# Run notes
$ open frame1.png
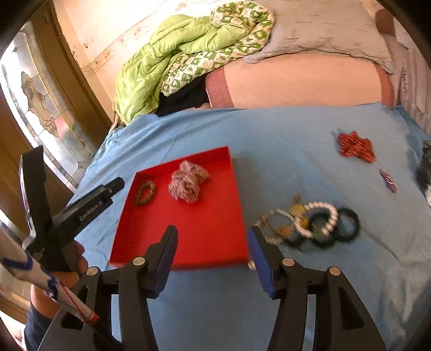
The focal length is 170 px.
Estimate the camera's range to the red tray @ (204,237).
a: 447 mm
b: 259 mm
b
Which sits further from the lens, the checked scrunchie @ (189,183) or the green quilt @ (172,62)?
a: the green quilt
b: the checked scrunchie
a
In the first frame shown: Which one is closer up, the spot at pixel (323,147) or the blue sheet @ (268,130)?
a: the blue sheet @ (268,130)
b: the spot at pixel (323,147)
b
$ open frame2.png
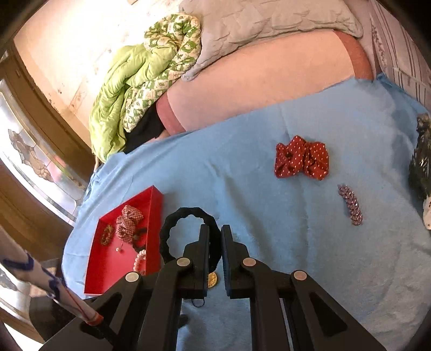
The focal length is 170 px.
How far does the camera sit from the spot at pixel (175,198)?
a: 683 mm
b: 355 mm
b
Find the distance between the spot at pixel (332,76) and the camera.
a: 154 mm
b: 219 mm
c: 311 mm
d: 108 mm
c
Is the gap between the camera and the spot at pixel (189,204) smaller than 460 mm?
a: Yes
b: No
a
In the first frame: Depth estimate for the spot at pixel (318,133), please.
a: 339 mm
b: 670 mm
a
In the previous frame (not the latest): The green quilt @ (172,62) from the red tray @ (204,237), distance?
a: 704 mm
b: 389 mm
a
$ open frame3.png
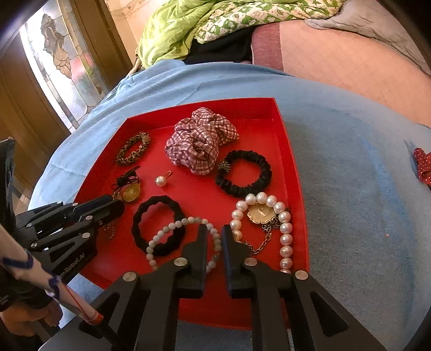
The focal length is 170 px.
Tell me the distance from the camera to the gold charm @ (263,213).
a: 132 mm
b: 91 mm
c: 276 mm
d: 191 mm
a
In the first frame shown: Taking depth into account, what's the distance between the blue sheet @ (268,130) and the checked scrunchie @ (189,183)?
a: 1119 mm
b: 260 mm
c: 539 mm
b
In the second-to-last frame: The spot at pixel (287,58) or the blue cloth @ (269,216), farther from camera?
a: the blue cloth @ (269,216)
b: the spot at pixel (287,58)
b
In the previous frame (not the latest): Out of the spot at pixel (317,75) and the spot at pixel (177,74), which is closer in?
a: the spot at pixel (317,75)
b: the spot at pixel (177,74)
a
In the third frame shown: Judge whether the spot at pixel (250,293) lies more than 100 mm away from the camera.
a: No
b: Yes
a
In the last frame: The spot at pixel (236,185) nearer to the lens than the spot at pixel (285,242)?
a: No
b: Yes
a
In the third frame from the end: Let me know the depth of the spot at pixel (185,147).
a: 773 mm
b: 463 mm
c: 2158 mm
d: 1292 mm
b
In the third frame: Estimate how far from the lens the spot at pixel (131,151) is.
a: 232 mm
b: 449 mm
a
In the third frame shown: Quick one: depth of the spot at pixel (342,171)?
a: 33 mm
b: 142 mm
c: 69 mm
b
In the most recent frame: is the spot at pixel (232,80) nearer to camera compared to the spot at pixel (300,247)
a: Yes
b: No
b
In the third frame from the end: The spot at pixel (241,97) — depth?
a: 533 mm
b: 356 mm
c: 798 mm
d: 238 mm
a
